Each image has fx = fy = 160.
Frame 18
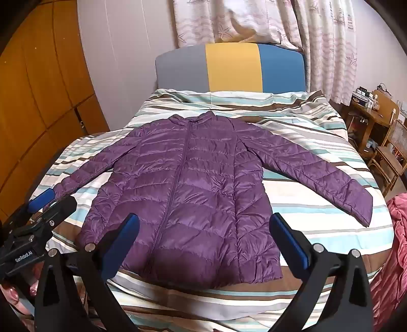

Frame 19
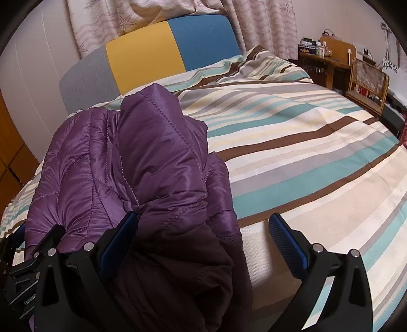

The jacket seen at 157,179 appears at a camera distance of 0.10 meters.
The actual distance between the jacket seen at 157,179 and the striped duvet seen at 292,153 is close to 0.15 meters.
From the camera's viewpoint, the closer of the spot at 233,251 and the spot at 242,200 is the spot at 233,251.
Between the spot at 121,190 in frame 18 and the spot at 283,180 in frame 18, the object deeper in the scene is the spot at 283,180 in frame 18.
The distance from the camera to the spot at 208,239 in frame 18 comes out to 0.23 meters.
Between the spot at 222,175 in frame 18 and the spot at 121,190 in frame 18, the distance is 0.23 meters.
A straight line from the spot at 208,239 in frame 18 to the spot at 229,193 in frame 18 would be 0.12 meters long.
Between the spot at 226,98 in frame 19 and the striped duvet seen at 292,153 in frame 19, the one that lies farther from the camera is the spot at 226,98 in frame 19.
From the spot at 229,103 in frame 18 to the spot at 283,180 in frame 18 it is 0.76 meters.
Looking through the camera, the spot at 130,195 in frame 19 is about 0.11 meters away.
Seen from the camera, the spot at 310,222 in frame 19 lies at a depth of 0.11 meters.
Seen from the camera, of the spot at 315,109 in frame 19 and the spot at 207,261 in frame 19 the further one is the spot at 315,109 in frame 19.
